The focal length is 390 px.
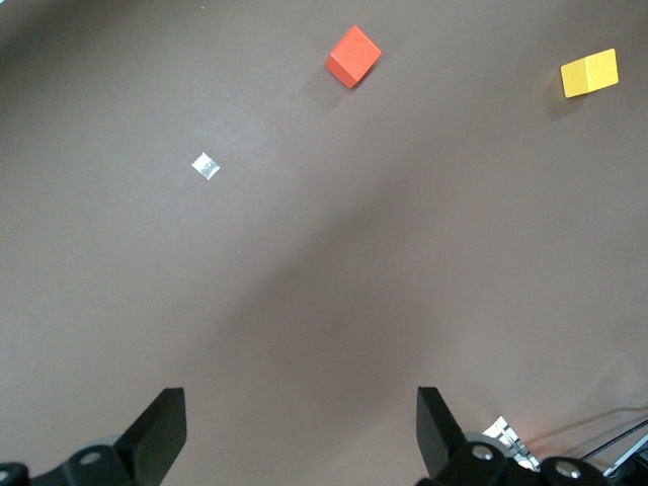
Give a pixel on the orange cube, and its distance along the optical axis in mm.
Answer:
(353, 56), 501 mm

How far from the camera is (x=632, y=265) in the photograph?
67.8cm

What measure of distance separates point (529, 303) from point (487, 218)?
16.8 centimetres

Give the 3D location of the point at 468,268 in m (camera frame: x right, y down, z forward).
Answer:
(0.224, 0.034, 0.623)

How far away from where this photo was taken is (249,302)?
572mm

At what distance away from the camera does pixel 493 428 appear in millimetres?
682

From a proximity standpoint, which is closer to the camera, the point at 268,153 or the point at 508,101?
the point at 268,153

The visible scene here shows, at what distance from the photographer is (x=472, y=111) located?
1.907 ft

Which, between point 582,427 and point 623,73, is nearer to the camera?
point 623,73

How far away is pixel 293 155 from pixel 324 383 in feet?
1.148

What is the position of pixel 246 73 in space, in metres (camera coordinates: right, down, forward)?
(-0.107, -0.231, 0.519)

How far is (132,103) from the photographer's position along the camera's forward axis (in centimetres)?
50.1

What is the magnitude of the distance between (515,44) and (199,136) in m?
0.477

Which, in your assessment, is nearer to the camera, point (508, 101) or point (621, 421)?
point (508, 101)

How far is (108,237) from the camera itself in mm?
524

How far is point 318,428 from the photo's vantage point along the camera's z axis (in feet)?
2.050

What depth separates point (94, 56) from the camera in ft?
1.591

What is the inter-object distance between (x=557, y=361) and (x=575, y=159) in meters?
0.348
